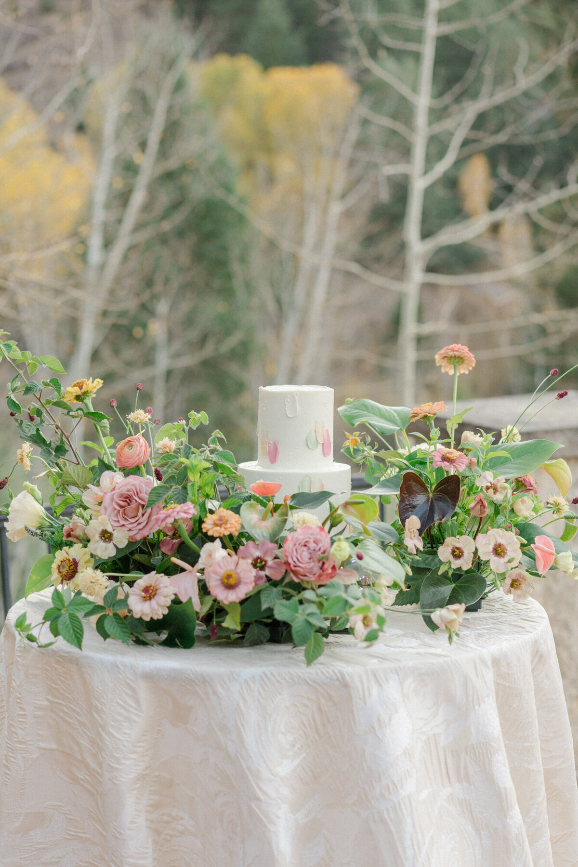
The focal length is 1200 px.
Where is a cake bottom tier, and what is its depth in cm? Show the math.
Position in the image: (300, 479)
Endpoints: (241, 474), (350, 483)
Span in the image = √((350 − 241)² + (483 − 474)²) = 109 px
True span ≈ 16.1 cm
Distance from the camera = focal length × true span / span in the image = 1200 × 16.1 / 109 = 177.2 cm
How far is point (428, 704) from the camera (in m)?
1.48
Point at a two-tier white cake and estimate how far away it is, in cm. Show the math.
Position in the image: (296, 441)
Endpoints: (286, 385), (305, 490)
Span in the image = √((305 − 286)² + (490 − 385)²) = 107 px
True span ≈ 15.9 cm
Distance from the camera = focal length × true span / span in the image = 1200 × 15.9 / 107 = 178.3 cm
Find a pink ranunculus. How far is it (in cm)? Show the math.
Position in the image: (309, 555)
Endpoints: (297, 528), (322, 584)
Span in the image = √((322 − 297)² + (584 − 528)²) = 61 px
True span ≈ 7.2 cm
Distance from the camera = focal length × true span / span in the image = 1200 × 7.2 / 61 = 141.6 cm
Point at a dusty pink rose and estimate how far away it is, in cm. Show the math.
Position in the image: (131, 506)
Endpoints: (122, 479), (141, 538)
Span in the image = √((141 − 122)² + (538 − 479)²) = 62 px
True span ≈ 7.8 cm
Distance from the camera = focal length × true span / span in the image = 1200 × 7.8 / 62 = 151.0 cm
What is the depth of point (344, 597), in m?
1.39
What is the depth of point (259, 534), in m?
1.48
